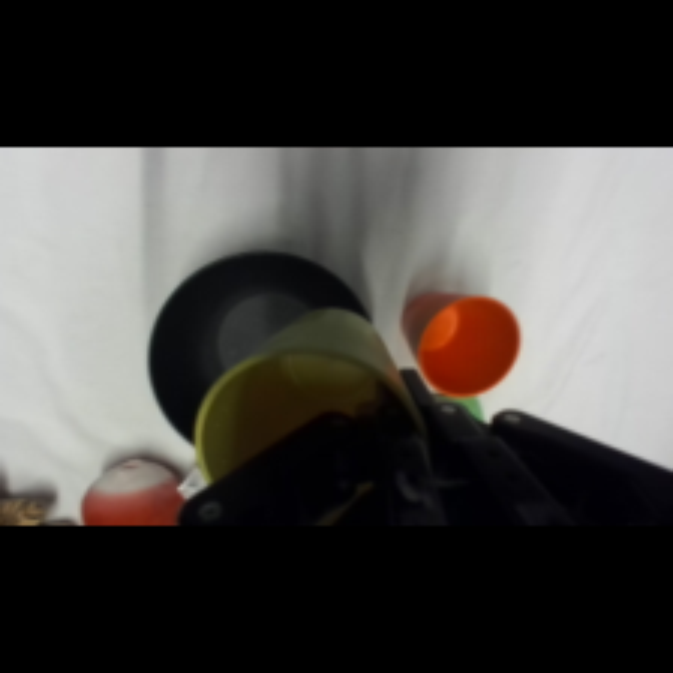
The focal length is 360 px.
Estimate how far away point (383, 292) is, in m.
0.34
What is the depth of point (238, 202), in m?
0.30
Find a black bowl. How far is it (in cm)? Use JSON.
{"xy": [226, 322], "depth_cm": 32.0}
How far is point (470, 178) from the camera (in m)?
0.32
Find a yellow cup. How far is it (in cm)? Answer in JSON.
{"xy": [292, 398], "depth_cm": 18.6}
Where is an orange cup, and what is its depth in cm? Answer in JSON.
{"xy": [467, 344], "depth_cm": 32.0}
